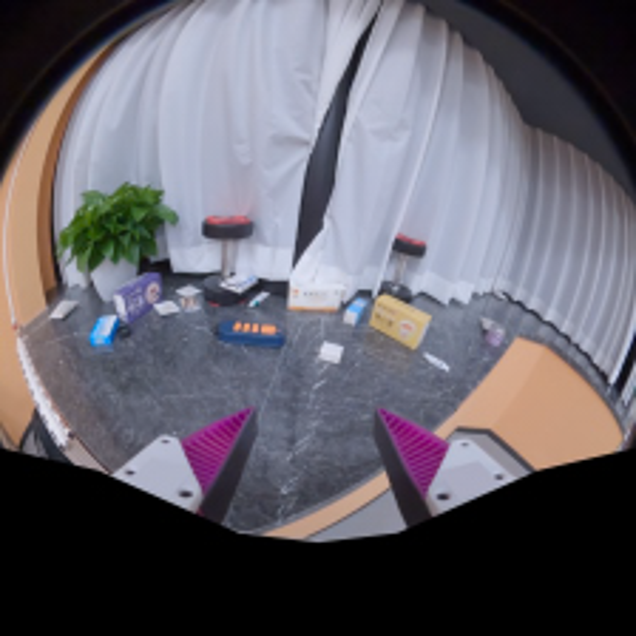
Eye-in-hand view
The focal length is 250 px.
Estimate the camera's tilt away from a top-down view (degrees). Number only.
60

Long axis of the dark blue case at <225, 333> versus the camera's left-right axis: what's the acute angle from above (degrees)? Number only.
1

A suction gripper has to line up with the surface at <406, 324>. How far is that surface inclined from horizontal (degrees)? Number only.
89

